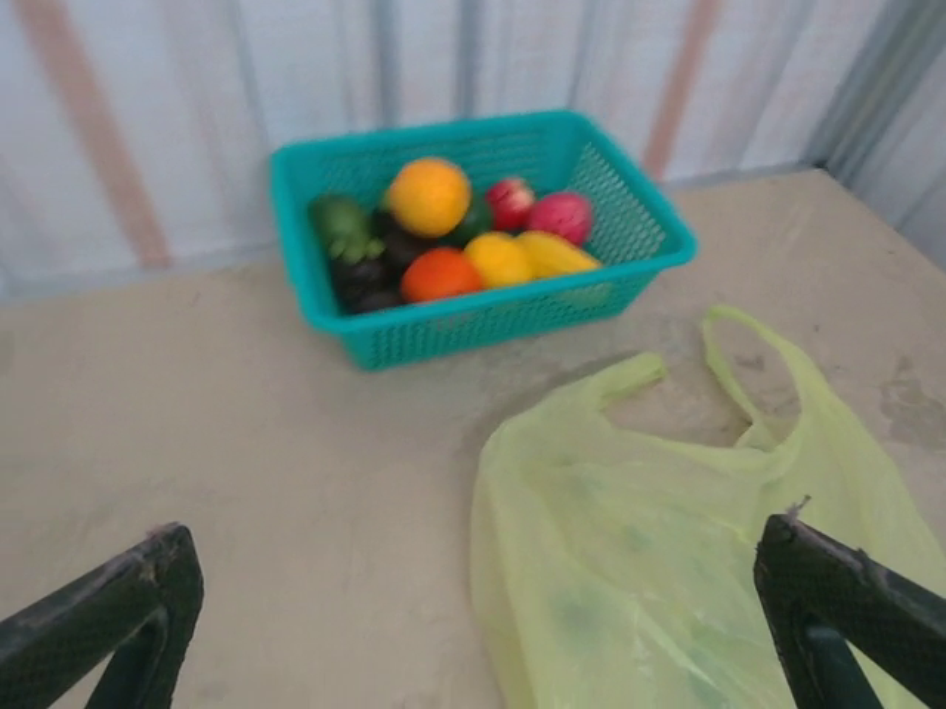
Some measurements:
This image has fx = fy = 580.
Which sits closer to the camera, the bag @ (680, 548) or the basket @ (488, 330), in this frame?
bag
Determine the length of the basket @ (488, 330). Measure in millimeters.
358
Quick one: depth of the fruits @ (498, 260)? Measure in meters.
0.546
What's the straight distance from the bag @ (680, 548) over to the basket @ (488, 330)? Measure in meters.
0.239
